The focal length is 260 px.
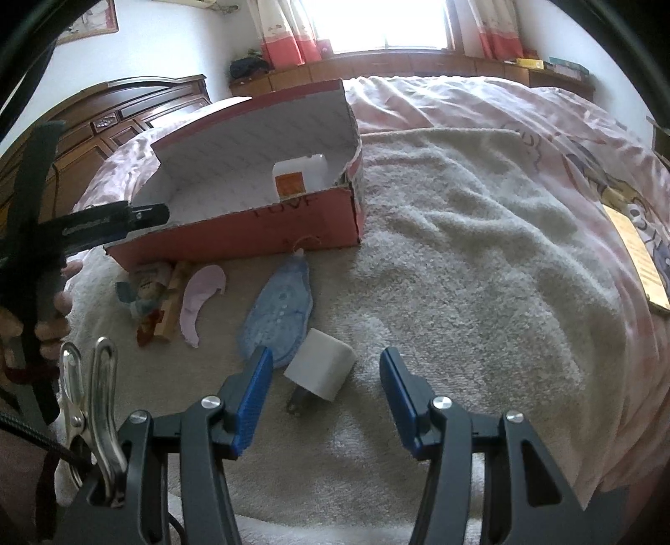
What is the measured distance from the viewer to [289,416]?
12.9 centimetres

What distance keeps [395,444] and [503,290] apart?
10.9cm

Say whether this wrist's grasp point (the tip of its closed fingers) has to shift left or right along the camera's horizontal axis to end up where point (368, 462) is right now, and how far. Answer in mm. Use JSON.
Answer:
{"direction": "right", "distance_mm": 21}

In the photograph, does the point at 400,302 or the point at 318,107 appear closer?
the point at 400,302

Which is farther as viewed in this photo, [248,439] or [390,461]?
[390,461]

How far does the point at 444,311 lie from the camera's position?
0.141 meters

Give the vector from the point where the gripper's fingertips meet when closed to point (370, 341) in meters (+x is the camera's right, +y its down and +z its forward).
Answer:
(0.025, -0.006, 0.013)

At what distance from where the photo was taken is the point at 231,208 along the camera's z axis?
0.818 feet

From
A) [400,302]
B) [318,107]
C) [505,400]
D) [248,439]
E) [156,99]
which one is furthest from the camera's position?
[156,99]

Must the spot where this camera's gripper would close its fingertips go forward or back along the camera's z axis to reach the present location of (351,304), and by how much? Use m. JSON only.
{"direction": "forward", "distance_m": 0.030}

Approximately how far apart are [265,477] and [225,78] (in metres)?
2.721

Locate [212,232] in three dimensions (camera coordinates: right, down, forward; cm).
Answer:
(-8.3, -4.1, 17.6)

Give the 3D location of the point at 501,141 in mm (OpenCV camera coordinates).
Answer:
(215, -176, 218)

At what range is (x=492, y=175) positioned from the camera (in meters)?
0.205

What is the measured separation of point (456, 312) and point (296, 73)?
2.492 meters

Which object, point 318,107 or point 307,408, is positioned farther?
point 318,107

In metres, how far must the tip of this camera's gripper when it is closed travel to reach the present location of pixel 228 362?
0.070

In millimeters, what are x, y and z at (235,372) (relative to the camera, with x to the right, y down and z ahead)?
(-56, 54, 150)

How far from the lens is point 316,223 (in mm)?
168

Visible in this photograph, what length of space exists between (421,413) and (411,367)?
0.202 ft

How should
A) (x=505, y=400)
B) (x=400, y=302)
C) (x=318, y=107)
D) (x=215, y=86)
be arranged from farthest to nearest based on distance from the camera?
(x=215, y=86)
(x=318, y=107)
(x=400, y=302)
(x=505, y=400)

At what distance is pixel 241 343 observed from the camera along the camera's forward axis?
0.156m

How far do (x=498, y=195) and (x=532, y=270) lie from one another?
9.9 cm

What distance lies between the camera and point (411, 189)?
0.209 meters

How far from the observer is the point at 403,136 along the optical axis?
0.863 feet

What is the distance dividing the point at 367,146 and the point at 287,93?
0.111m

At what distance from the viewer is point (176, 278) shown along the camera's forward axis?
0.651ft
